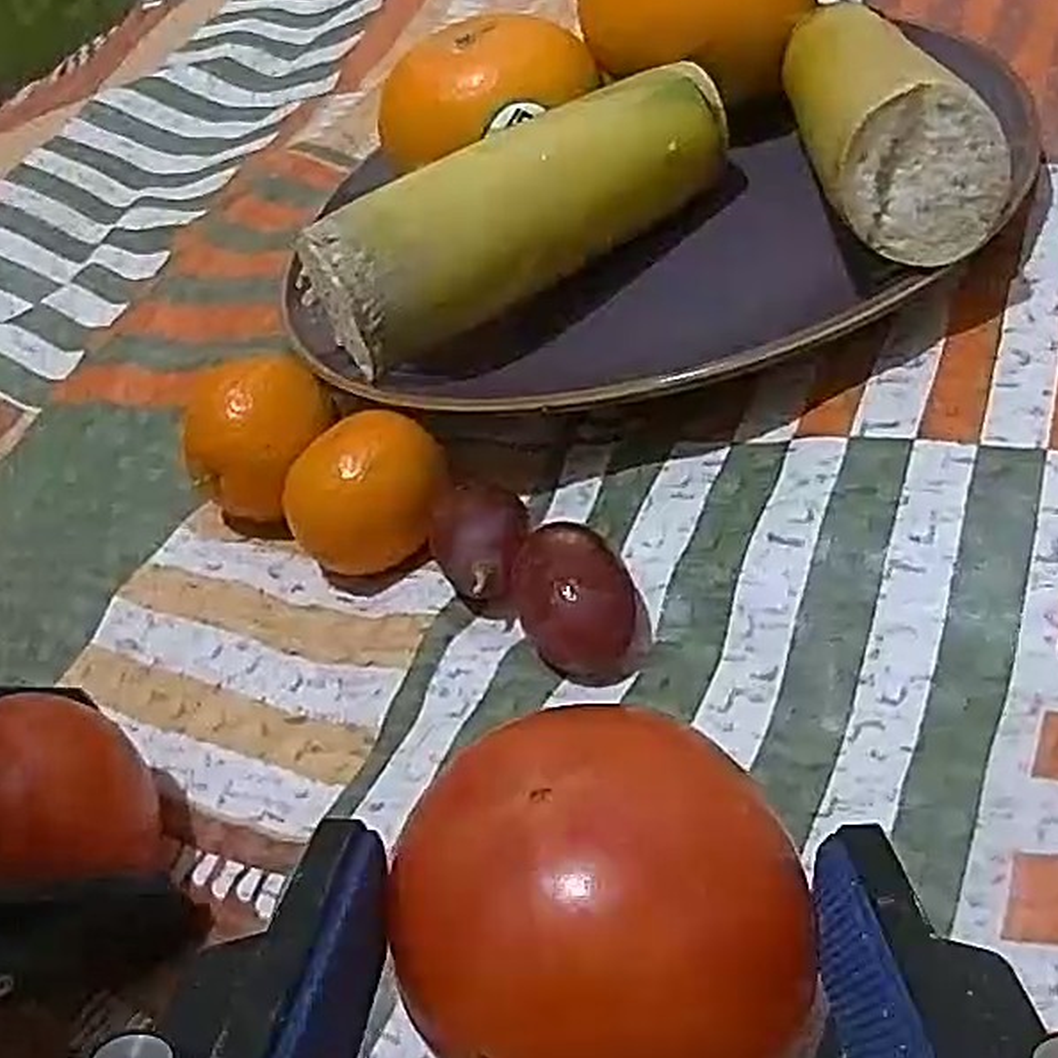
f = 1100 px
Input: After a horizontal flip of this frame, like a selfie preview, where would the dark plate located at x=747, y=278 appear: left or right?
Output: left
Input: Bucketing x into two bins where bin 0 is the left half, which does the part of the dark plate located at x=747, y=278 fall in, column 1 or column 0?
Output: column 1
